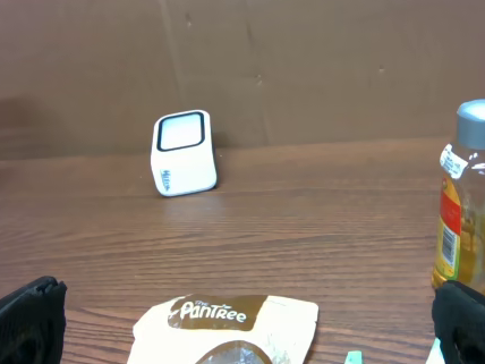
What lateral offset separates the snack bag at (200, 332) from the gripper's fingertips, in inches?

1.7 in left, approximately.

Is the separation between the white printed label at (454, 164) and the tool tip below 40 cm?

yes

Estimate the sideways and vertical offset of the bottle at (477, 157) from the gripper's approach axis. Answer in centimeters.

Move 14.3 cm right and 2.5 cm down.

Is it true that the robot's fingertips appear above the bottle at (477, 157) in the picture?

No.

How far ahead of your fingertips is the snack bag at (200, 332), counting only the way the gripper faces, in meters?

About 0.122 m, forward only.

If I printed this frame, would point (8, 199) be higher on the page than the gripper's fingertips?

Yes.

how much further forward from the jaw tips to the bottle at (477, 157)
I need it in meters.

About 0.150 m, forward only.

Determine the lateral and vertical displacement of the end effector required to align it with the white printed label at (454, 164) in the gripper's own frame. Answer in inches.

Go 5.2 in right and 1.3 in down.

